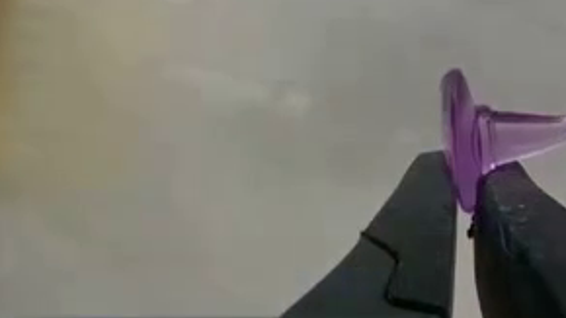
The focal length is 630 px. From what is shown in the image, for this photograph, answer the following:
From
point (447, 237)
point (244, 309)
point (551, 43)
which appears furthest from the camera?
point (244, 309)

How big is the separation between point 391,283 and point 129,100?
0.13 m

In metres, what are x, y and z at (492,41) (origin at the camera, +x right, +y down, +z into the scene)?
(0.050, -0.028, 0.146)

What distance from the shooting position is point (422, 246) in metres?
0.07

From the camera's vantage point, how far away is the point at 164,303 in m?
0.20

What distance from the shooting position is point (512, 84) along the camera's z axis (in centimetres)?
14.7

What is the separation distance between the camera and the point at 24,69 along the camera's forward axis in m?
0.19

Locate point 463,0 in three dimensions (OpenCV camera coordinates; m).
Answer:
(0.043, -0.038, 0.146)

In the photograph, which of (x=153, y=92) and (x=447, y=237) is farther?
(x=153, y=92)

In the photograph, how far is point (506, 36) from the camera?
5.70 inches

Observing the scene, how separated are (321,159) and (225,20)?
4.3 cm

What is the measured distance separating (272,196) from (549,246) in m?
0.11

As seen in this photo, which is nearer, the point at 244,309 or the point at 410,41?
the point at 410,41

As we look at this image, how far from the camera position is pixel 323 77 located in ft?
0.53

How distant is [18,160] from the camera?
7.80 inches

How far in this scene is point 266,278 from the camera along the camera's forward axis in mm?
183

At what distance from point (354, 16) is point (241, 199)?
59 mm

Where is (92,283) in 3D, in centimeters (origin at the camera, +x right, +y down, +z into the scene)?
(-5.2, 3.5, 20.1)

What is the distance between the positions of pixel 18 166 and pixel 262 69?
79mm

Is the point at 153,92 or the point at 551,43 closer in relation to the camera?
the point at 551,43

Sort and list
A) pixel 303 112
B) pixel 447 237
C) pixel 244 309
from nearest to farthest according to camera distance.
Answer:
pixel 447 237
pixel 303 112
pixel 244 309

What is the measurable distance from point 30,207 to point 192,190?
0.05 metres

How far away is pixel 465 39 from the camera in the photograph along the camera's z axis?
0.15m
